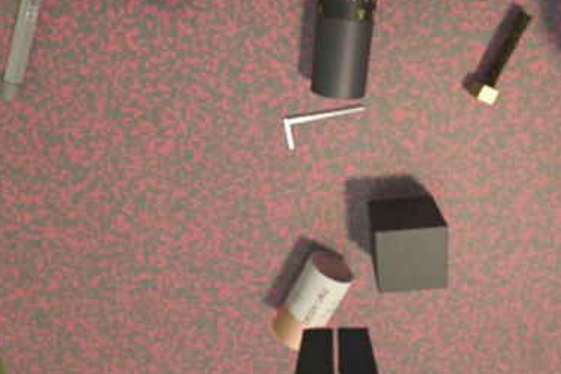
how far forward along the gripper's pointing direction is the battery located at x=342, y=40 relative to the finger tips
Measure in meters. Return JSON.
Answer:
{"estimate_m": 0.173}
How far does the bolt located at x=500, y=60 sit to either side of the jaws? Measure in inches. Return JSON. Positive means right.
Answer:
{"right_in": 4.0}
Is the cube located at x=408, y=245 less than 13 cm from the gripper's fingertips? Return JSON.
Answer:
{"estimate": false}
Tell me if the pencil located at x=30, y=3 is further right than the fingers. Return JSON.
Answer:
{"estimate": false}
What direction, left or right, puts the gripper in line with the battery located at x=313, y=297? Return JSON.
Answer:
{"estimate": "left"}
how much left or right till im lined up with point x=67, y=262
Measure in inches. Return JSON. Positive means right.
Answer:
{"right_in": -7.3}
